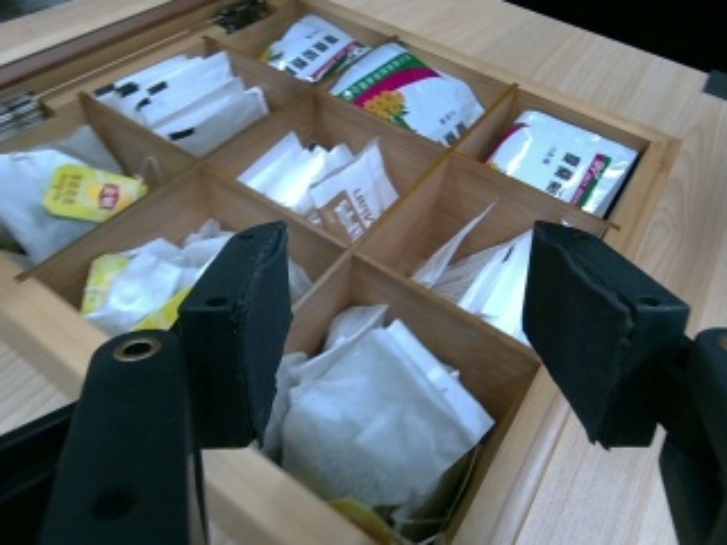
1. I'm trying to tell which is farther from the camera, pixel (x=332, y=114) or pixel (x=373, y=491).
pixel (x=332, y=114)
